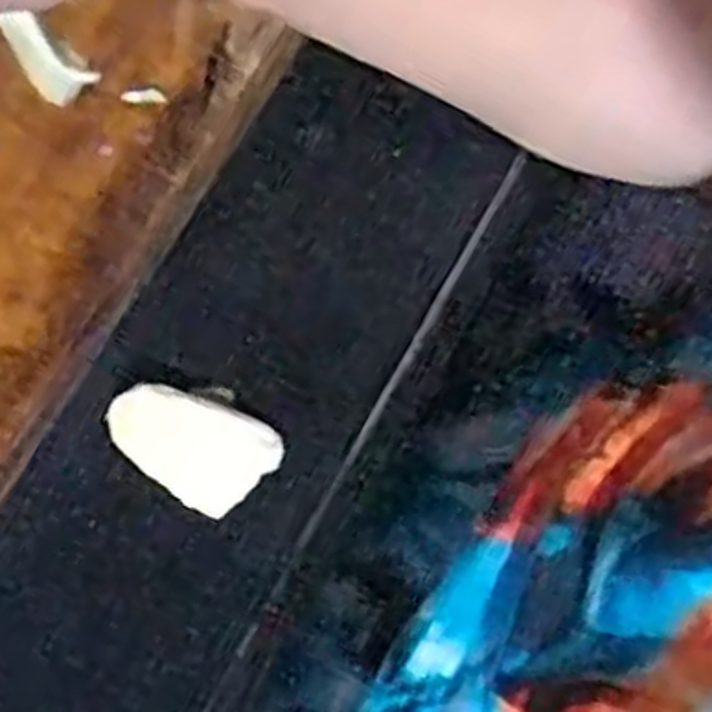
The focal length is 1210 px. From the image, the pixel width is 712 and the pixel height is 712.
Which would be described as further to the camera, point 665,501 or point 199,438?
point 199,438

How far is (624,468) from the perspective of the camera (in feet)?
0.912

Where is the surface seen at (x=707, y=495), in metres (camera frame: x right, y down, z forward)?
(0.072, 0.029, 0.262)

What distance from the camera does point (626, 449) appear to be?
0.920ft

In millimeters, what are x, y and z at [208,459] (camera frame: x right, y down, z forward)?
(-38, 26, 307)

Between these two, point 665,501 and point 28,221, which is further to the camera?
point 28,221

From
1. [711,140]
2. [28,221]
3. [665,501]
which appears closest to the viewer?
[665,501]

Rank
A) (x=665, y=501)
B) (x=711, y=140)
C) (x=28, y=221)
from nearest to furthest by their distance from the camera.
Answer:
(x=665, y=501), (x=28, y=221), (x=711, y=140)

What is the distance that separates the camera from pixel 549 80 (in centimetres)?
32.0

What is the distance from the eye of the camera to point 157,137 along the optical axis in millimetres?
316

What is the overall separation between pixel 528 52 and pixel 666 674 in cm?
15.4

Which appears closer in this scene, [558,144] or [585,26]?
[585,26]

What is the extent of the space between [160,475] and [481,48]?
0.434ft

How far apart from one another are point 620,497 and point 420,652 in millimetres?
56

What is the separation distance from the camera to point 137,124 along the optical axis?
317 mm

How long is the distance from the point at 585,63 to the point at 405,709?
16.4 centimetres

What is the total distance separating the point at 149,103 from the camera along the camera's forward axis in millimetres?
320

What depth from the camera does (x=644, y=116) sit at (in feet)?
1.083

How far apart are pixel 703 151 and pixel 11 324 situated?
0.188 meters

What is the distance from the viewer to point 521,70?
0.318 m

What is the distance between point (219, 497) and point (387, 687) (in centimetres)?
6.6

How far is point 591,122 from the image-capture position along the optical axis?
33.4 cm

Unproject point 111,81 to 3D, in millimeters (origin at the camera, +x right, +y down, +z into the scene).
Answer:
(-65, -72, 320)
